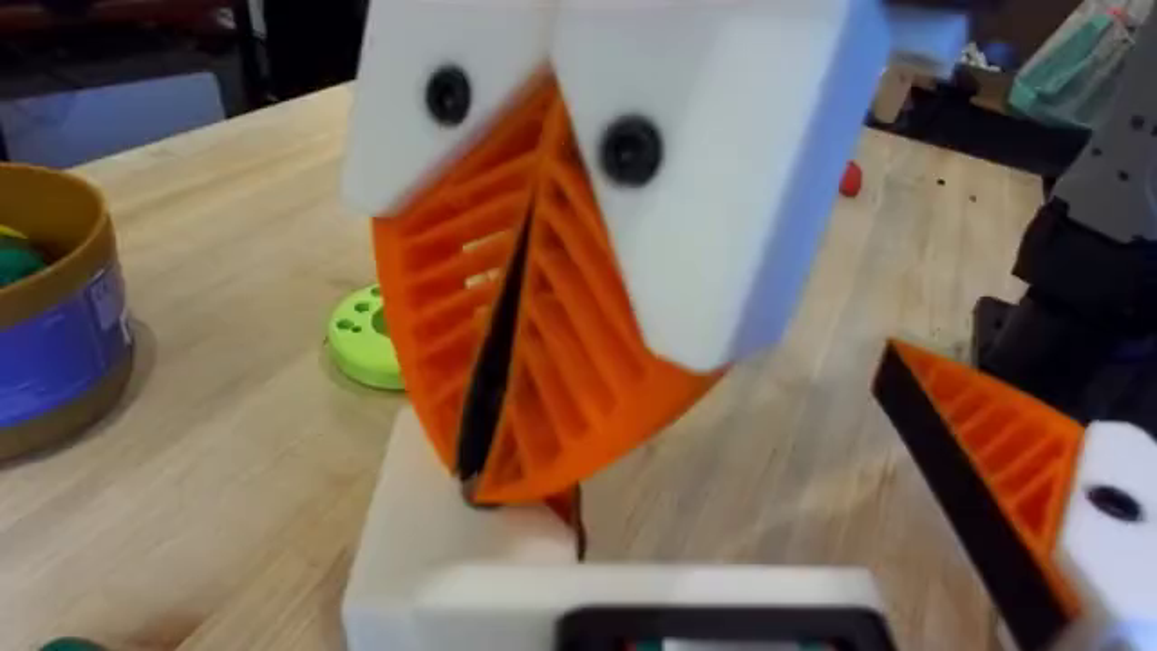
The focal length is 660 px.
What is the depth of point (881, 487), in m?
0.38
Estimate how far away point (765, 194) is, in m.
0.10
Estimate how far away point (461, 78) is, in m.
0.13
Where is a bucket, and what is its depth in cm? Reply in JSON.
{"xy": [55, 308], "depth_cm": 29.0}
